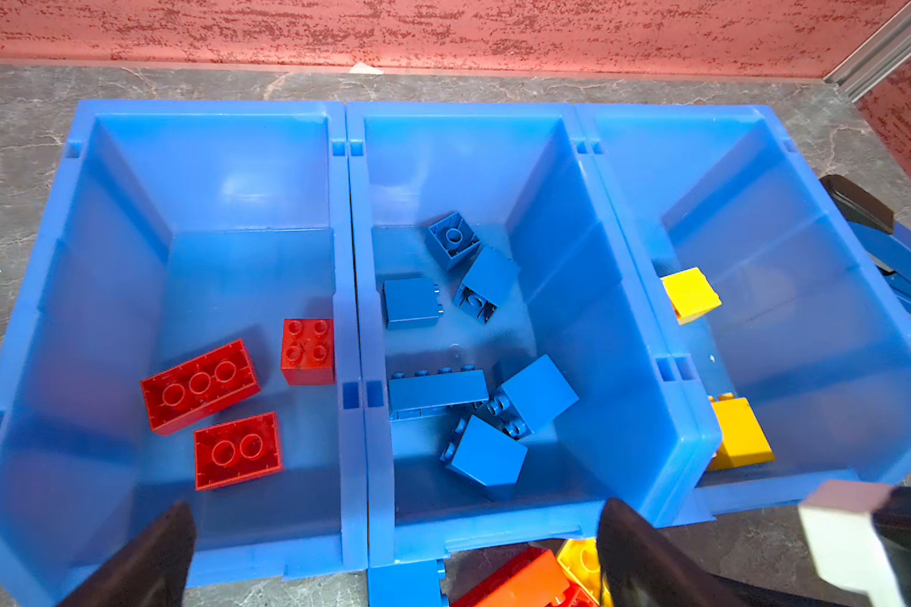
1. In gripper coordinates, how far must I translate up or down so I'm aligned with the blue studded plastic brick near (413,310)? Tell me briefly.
It's 2.4 in down.
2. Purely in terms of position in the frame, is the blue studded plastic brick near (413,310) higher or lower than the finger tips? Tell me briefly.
In the frame, the blue studded plastic brick near (413,310) appears higher than the finger tips.
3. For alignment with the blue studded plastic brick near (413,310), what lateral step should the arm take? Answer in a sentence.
The TCP must translate sideways to align with the blue studded plastic brick near (413,310), by 0.5 in right.
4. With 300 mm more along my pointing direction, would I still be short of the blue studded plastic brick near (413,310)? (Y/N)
N
